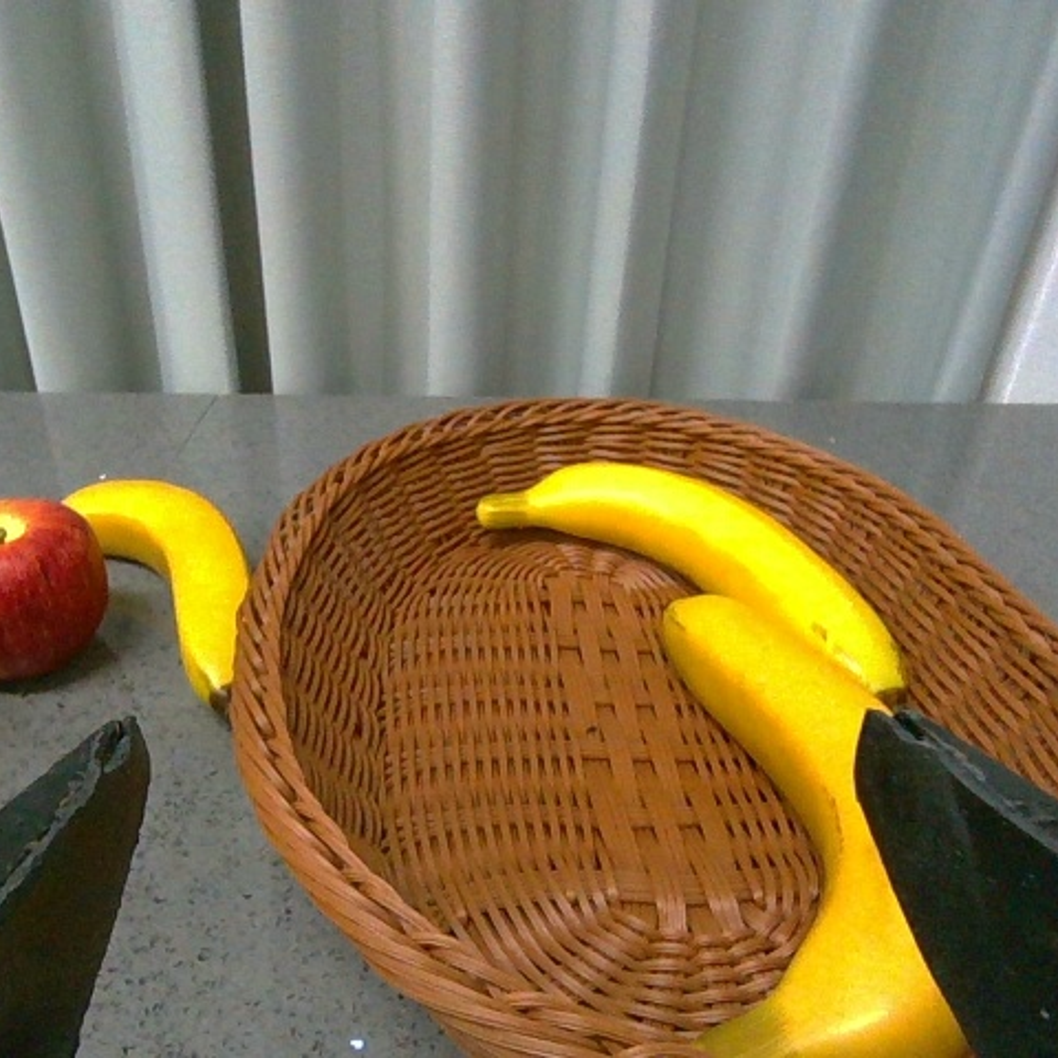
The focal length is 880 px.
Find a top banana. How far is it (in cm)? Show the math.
Position in the image: (691, 523)
Edges: (541, 481), (886, 628)
Size in the image = sqrt((886 - 541)^2 + (628 - 481)^2) = 375 px
Real size ≈ 15.9 cm
Distance = focal length * real size / size in the image = 880 * 15.9 / 375 = 37.3 cm
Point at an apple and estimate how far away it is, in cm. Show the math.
Position in the image: (9, 571)
Edges: (9, 499), (9, 679)
Size in the image = 679 - 499 = 180 px
Real size ≈ 7.3 cm
Distance = focal length * real size / size in the image = 880 * 7.3 / 180 = 35.7 cm
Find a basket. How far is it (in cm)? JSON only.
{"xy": [483, 770], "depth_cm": 30.0}
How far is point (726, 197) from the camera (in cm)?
60.2
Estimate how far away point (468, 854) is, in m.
0.27
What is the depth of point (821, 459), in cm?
38.3
